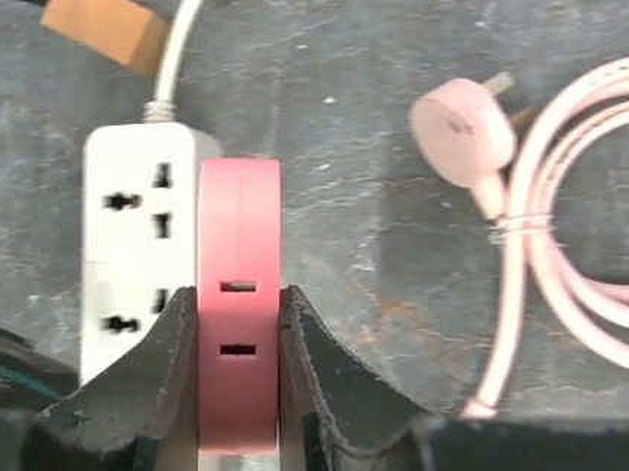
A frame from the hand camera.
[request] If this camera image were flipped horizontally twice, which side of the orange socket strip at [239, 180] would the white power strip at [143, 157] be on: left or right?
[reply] left
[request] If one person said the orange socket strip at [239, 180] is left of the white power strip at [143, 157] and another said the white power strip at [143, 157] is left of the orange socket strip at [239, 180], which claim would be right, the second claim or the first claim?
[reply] the second claim
